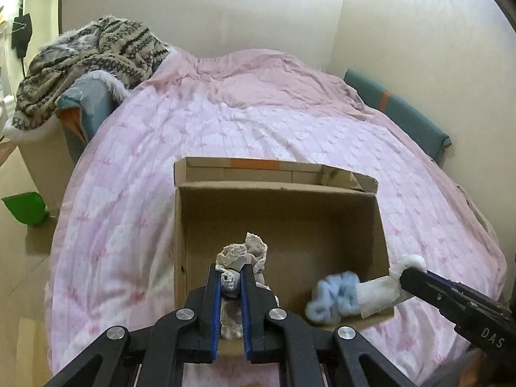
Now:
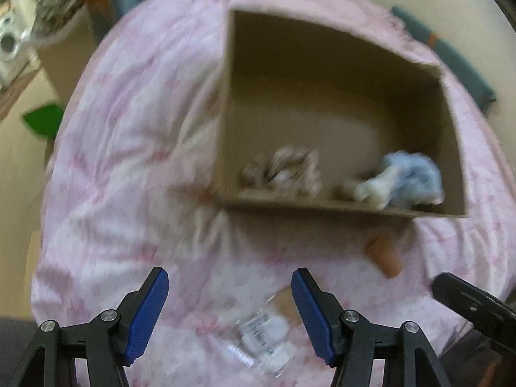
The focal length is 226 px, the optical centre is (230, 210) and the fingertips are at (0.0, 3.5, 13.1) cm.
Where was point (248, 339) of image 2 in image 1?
out of view
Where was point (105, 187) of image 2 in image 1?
[98, 321]
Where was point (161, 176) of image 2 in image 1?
[140, 314]
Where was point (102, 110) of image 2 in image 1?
[84, 249]
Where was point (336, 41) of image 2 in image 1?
[270, 195]
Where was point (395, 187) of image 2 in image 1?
[326, 307]
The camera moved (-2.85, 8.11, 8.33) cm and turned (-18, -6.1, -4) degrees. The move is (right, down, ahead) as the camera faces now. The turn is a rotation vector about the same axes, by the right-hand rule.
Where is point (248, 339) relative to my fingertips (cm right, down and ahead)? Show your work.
Same point in image 1: out of view, so can't triangulate
Depth by eye ~ 17.0 cm
Right of the camera ~ 1.6 cm
Down from the camera ~ 11.1 cm
Offset = (right, down, depth) - fingertips = (1.6, 11.1, 17.0) - (0.0, 3.5, 13.1) = (1.6, 7.6, 3.9) cm
Is that point where the fingertips would close? no
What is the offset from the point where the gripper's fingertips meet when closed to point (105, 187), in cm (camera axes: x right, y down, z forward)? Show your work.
Same point in image 1: (98, 321)
Lens distortion: too large to triangulate
Depth by eye ~ 21.8 cm
Right of the camera ~ -13.5 cm
Down from the camera ~ -2.5 cm
Offset = (right, down, depth) - fingertips = (-13.5, -2.5, 21.8) - (0.0, 3.5, 13.1) = (-13.5, -6.0, 8.7) cm
Is that point where the fingertips would close? no
